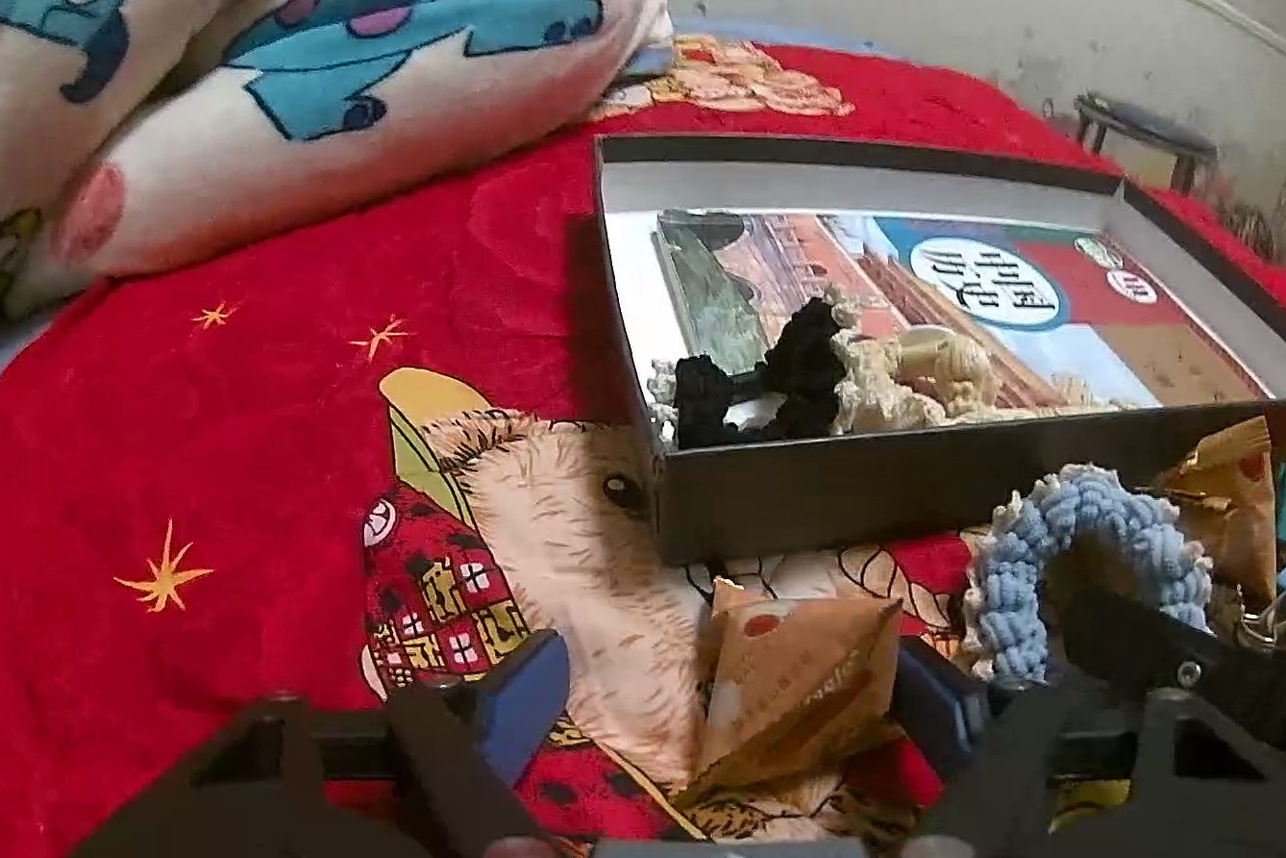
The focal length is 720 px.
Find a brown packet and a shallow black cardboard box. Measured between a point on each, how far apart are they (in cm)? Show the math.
Brown packet: pixel (801, 669), depth ≈ 13.3 cm
Shallow black cardboard box: pixel (860, 487), depth ≈ 17.8 cm
Gap in the image plane ≈ 3.9 cm
Depth gap = 17.8 - 13.3 = 4.5 cm
Straight-line distance = sqrt(gap in the image plane^2 + depth gap^2) = sqrt(3.9^2 + 4.5^2) = 6.0 cm
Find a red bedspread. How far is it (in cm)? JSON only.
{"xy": [230, 435], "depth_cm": 19.2}
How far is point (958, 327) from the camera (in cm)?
27.8
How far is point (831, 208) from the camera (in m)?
0.341
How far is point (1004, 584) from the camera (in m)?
0.167
